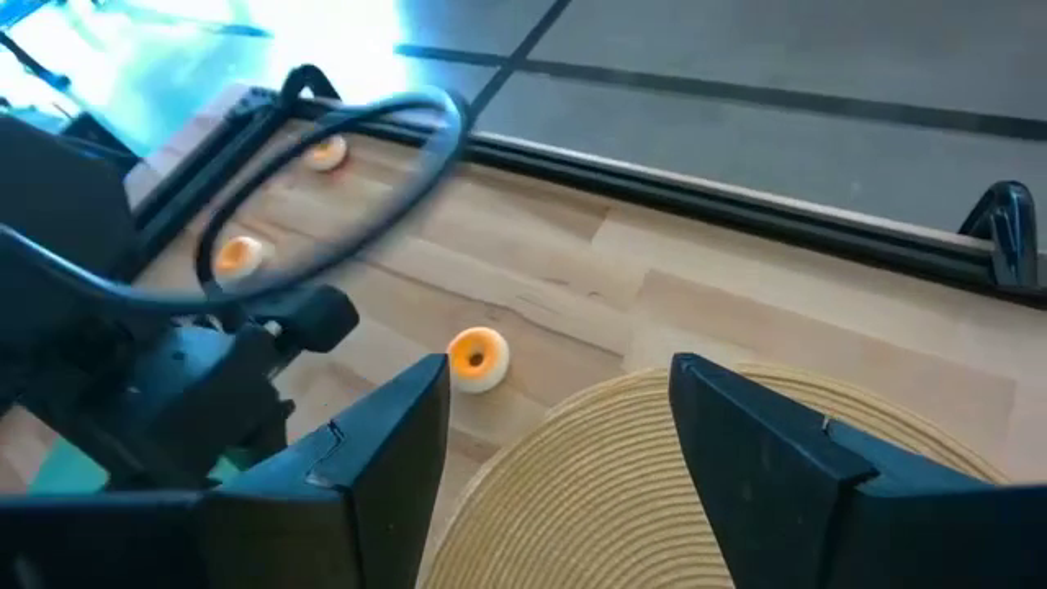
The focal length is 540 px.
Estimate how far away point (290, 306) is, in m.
0.26
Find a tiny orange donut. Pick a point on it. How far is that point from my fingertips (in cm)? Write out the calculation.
Where the fingertips would meet: at (572, 382), depth ≈ 10.9 cm
Tiny orange donut: at (478, 349), depth ≈ 38.8 cm
Forward = object depth - fingertip depth = 38.8 - 10.9 = 27.9 cm
Right of the fingertips ≈ -4.1 cm
Down from the fingertips ≈ 2.3 cm
Distance = sqrt(forward^2 + right^2 + down^2) = sqrt(27.9^2 + (-4.1)^2 + 2.3^2) = 28.3 cm
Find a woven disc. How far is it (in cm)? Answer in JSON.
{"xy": [579, 516], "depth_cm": 32.1}
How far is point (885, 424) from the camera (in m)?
0.30
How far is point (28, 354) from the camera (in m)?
0.18
